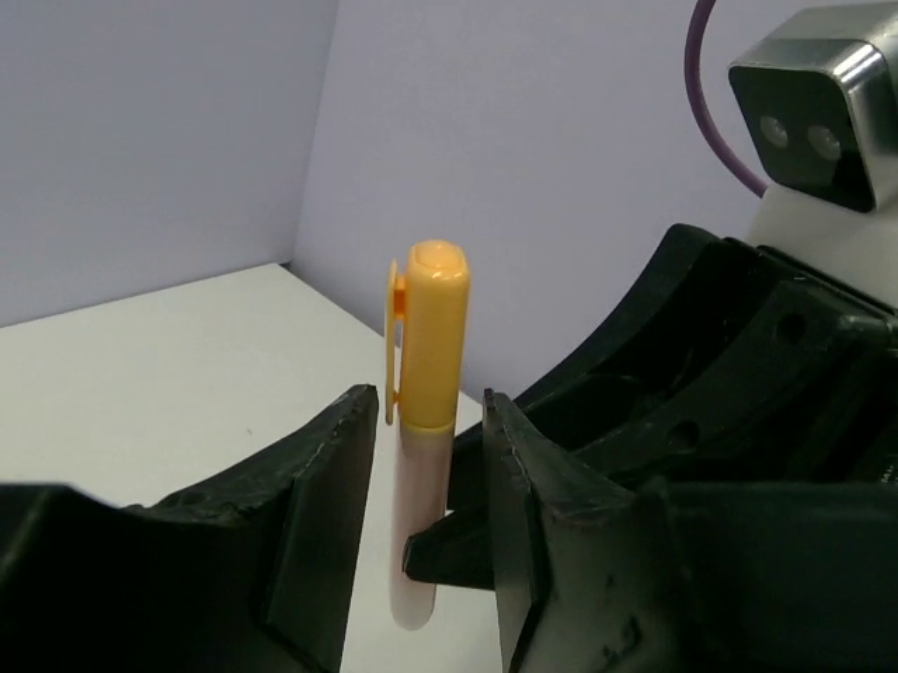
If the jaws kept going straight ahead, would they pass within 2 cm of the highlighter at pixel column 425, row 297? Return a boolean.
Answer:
False
